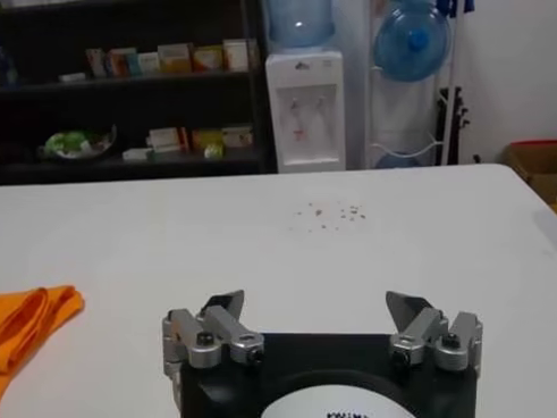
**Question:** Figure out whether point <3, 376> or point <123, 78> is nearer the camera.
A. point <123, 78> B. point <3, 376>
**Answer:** B

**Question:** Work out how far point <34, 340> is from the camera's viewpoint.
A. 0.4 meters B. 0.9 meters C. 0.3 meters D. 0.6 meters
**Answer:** A

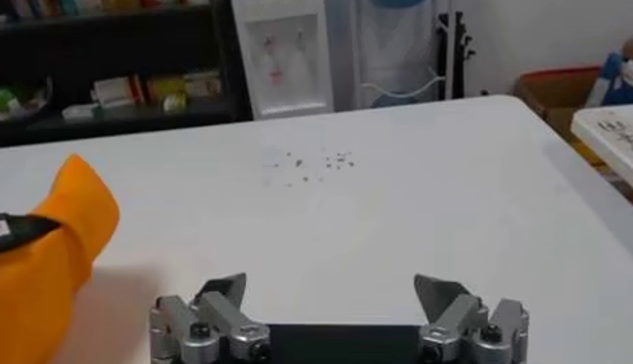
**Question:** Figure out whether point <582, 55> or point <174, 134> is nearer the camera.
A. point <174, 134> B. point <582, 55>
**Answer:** A

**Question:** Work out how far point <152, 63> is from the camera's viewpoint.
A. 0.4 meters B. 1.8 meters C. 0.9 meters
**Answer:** B

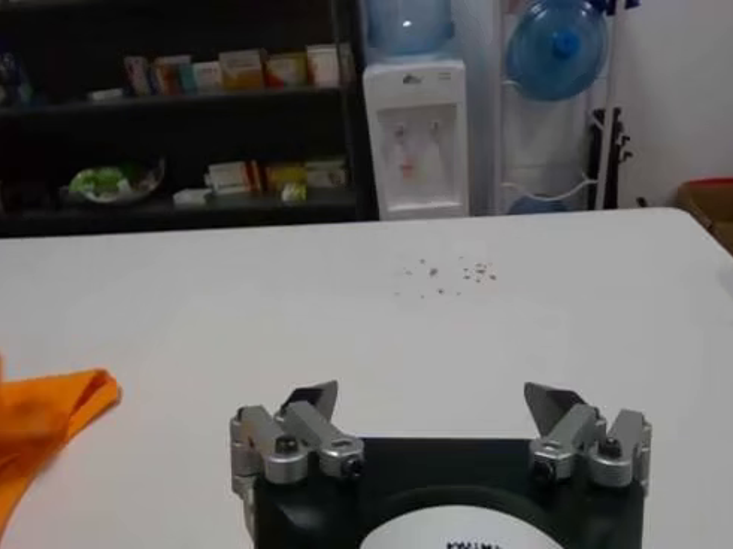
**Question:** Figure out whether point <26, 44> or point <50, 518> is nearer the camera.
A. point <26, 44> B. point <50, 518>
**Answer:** B

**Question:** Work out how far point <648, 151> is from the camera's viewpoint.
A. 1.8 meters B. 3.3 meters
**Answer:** A

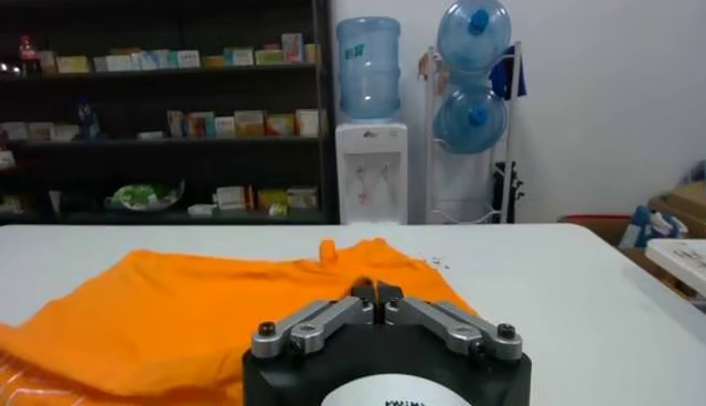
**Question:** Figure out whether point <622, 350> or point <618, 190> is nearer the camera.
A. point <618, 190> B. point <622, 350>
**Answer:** B

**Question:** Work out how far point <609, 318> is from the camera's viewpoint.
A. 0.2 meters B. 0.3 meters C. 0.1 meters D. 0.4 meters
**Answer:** D

